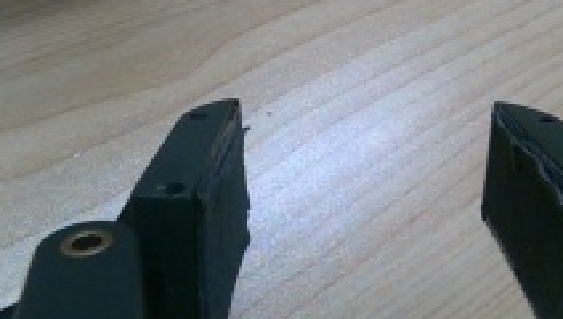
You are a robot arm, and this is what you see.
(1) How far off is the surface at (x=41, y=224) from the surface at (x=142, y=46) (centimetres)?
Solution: 5.4cm.
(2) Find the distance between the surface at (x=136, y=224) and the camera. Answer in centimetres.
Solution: 7.9cm.
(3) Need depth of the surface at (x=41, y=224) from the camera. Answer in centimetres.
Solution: 12.9cm.
